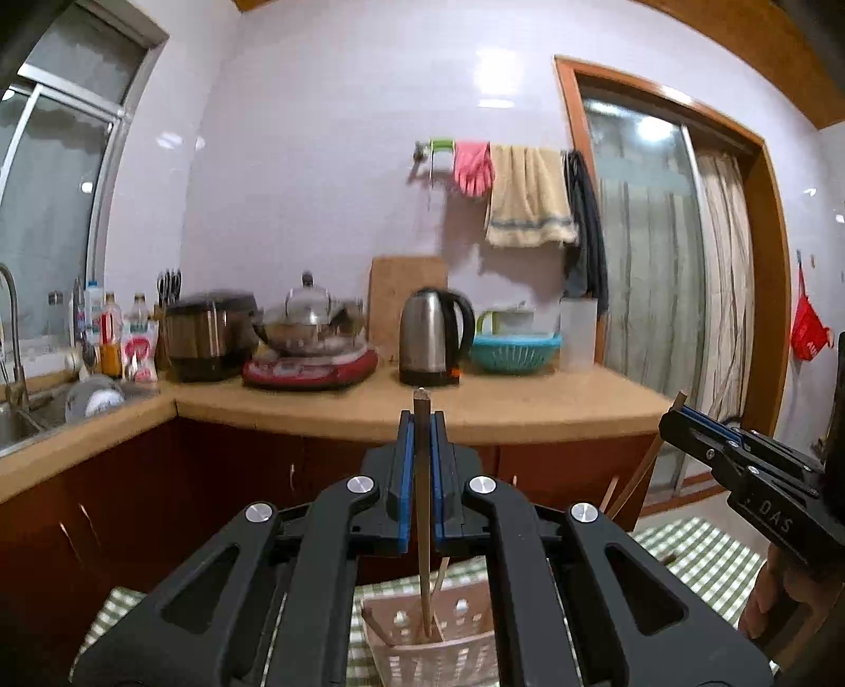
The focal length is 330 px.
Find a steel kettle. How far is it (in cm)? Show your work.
Location: (432, 349)
Edges: (435, 385), (438, 289)
Span in the image = √((438 - 435)² + (385 - 289)²) = 96 px
Real span ≈ 22.2 cm
Depth = focal length · real span / span in the image = 330 · 22.2 / 96 = 76.3 cm
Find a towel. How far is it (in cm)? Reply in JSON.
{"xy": [529, 213], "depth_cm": 95.3}
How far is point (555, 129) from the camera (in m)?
0.982
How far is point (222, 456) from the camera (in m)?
0.602
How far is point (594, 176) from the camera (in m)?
0.965
